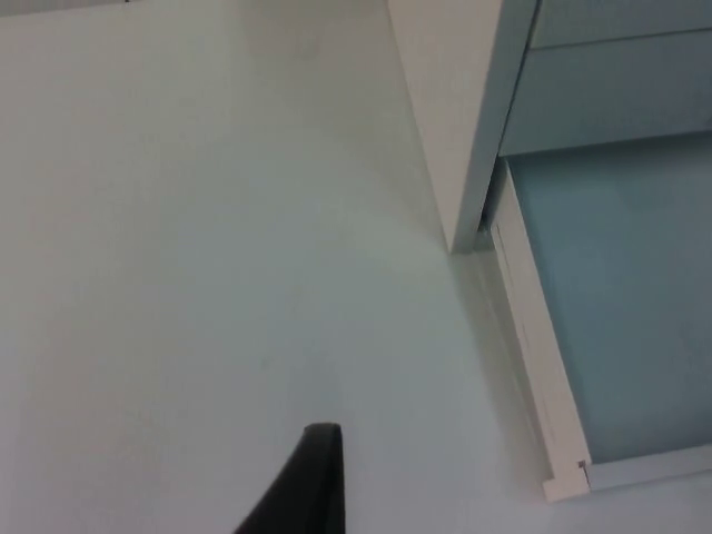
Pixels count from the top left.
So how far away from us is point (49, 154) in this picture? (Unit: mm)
~504 mm
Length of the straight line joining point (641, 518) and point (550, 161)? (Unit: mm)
~232 mm
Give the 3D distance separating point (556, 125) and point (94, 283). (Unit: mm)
~303 mm
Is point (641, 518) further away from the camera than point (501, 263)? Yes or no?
no
